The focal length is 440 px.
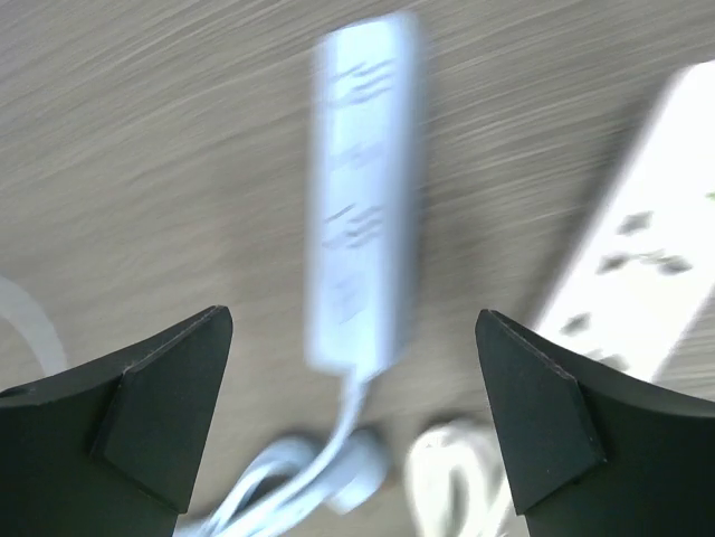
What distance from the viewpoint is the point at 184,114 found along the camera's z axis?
27.5 centimetres

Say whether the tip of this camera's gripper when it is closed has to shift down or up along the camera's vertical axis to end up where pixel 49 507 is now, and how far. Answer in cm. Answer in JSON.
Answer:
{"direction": "down", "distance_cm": 1.9}

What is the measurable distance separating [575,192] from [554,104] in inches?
1.75

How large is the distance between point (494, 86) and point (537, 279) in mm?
100

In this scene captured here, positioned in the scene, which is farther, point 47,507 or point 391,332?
point 391,332

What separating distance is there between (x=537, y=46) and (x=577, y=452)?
20.0 centimetres

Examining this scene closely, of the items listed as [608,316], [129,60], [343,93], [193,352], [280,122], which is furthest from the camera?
[129,60]

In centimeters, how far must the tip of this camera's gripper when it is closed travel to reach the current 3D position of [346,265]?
7.3

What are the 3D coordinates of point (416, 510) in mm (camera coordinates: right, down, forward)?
(30, 129, 231)

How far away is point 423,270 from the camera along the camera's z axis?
0.782 ft

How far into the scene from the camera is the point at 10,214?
0.327 meters

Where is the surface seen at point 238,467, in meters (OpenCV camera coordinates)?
(-0.079, 0.130, 0.284)

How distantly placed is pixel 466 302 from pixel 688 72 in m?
0.136

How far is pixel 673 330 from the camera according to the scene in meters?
0.180

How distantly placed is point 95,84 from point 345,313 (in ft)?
0.780

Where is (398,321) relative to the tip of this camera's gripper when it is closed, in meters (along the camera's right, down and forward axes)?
(0.023, 0.010, 0.076)

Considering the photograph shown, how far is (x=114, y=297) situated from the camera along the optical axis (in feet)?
0.996

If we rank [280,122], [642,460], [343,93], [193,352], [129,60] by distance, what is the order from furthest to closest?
1. [129,60]
2. [280,122]
3. [343,93]
4. [193,352]
5. [642,460]

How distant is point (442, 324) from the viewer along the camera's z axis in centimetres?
23.8

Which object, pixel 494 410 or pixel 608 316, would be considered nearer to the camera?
pixel 494 410

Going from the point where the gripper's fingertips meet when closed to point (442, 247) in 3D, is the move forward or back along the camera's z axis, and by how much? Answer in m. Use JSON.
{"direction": "forward", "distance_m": 0.085}

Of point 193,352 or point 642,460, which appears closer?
point 642,460

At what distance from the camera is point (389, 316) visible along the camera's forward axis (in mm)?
215

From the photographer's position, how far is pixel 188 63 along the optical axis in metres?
0.271

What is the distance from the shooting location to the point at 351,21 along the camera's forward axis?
238mm

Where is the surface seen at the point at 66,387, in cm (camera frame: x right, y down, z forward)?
(-5.2, 2.1, 7.7)

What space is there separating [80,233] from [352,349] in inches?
8.75
